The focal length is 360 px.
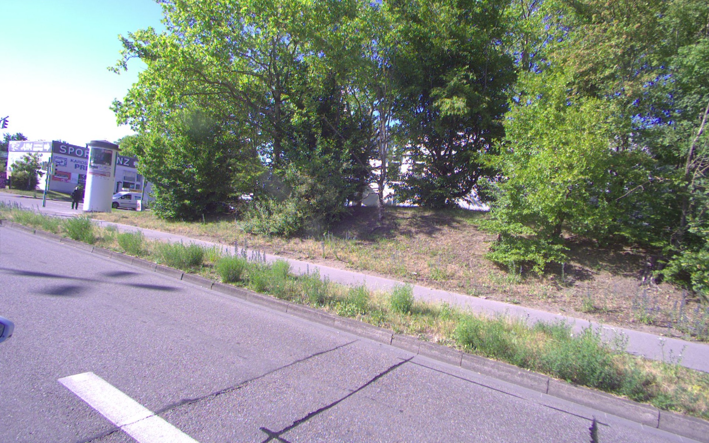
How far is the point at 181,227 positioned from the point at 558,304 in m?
14.8

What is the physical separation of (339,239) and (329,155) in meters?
4.90

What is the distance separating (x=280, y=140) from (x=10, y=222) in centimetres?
1067

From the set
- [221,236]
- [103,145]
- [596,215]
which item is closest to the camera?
[596,215]

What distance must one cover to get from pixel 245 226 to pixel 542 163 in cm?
1084

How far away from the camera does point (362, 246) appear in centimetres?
1253

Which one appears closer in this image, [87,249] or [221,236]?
[87,249]

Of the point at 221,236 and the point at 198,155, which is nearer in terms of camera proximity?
the point at 221,236

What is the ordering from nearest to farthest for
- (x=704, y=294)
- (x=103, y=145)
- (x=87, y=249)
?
(x=704, y=294) < (x=87, y=249) < (x=103, y=145)

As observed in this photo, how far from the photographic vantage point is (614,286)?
8.85m

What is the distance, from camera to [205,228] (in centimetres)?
1579

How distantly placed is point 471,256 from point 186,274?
7.76 meters

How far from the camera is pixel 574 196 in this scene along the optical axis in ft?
30.8

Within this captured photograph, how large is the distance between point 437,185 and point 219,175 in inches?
389

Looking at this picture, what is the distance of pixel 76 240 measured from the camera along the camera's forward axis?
1083cm

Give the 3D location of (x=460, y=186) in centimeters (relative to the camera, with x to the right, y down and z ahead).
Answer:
(439, -180, 1532)

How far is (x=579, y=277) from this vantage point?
30.7 ft

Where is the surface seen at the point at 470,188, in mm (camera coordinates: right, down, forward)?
(4843, -1777, 15459)

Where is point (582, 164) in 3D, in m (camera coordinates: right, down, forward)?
(5.38, -1.53, 8.64)

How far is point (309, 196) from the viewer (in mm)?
14514

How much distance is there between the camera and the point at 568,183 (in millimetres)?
8464

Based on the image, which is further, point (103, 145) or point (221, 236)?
point (103, 145)

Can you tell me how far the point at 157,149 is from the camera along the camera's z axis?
17115mm
